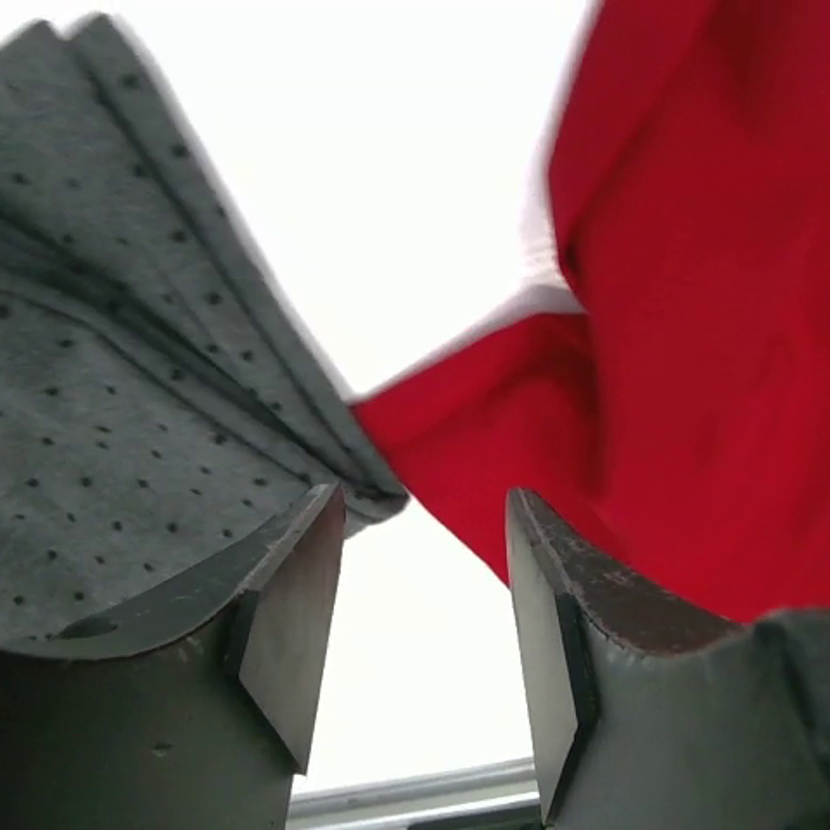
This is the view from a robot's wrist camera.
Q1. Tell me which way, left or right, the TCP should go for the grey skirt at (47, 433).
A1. left

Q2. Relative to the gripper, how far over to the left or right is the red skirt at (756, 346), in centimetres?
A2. right 11.6

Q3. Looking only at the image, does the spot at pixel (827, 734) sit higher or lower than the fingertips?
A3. lower

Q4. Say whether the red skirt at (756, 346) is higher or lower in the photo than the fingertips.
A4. higher

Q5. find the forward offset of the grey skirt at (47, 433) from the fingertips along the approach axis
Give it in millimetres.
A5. 62

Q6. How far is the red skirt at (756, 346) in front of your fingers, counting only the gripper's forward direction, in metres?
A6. 0.086

